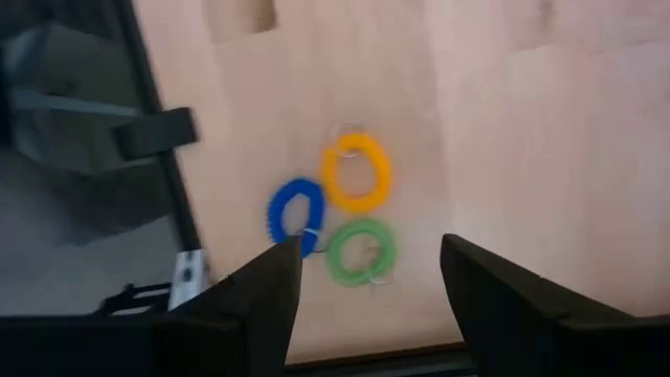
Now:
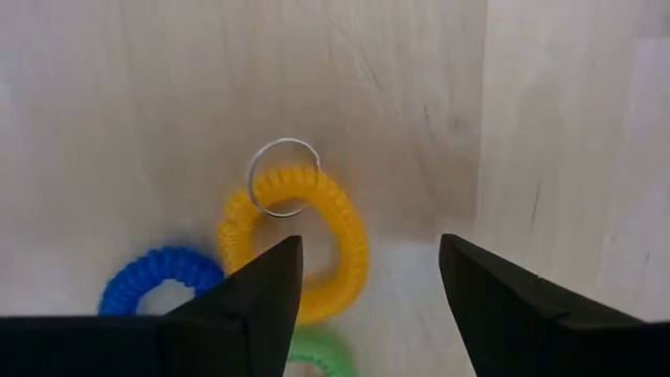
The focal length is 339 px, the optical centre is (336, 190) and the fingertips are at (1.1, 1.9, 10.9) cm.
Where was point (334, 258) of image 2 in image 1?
[376, 180]
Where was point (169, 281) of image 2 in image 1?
[298, 194]
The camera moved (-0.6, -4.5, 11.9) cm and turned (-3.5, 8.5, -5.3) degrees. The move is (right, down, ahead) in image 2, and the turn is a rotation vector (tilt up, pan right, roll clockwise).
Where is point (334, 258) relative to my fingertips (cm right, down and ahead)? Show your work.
Same point in image 1: (376, 180)
Lens distortion: small
Without the rotation = (376, 180) rotated by (3.5, -8.5, 5.3) degrees = (327, 161)
Disparity in y = 161 − 258 = -97 px
Pixels from centre = 161 − 190 = -29 px
Depth = (focal length × move down − pixels from centre × move ahead) ÷ disparity = (339 × (-4.5) − (-29) × 11.9) ÷ (-97) = (-1525.5 − (-345.1)) ÷ (-97) = -1180.4 ÷ (-97) = 12.2 cm
Right of the camera = (x − centre x) × depth ÷ focal length = (334 − 336) × 12.2 ÷ 339 = -0.1 cm
Down from the camera = (y − centre y) × depth ÷ focal length = (258 − 190) × 12.2 ÷ 339 = 2.4 cm
Offset = (right, down, depth) − fingertips = (-0.1, 2.4, 12.2) − (1.1, 1.9, 10.9) = (-1.2, 0.5, 1.3) cm
Between the fingers? maybe
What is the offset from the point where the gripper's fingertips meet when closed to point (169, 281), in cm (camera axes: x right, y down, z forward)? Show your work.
Same point in image 1: (298, 194)
Lens distortion: small
Without the rotation = (298, 194) rotated by (3.5, -8.5, 5.3) degrees = (247, 167)
Disparity in y = 167 − 281 = -114 px
Pixels from centre = 167 − 190 = -23 px
Depth = (focal length × move down − pixels from centre × move ahead) ÷ disparity = (339 × (-4.5) − (-23) × 11.9) ÷ (-114) = (-1525.5 − (-273.7)) ÷ (-114) = -1251.8 ÷ (-114) = 11.0 cm
Right of the camera = (x − centre x) × depth ÷ focal length = (169 − 336) × 11.0 ÷ 339 = -5.4 cm
Down from the camera = (y − centre y) × depth ÷ focal length = (281 − 190) × 11.0 ÷ 339 = 3.0 cm
Offset = (right, down, depth) − fingertips = (-5.4, 3.0, 11.0) − (1.1, 1.9, 10.9) = (-6.5, 1.1, 0.1) cm
Between the fingers? no
